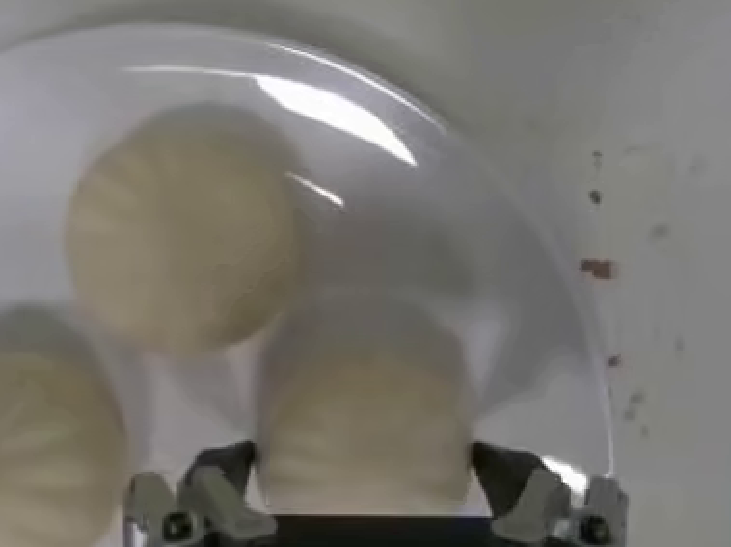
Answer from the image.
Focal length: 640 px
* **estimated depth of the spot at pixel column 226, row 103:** 23 centimetres
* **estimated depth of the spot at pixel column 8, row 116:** 22 centimetres
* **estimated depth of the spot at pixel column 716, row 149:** 28 centimetres
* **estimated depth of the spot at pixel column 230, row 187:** 22 centimetres
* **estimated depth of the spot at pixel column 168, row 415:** 23 centimetres
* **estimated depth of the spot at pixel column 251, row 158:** 23 centimetres
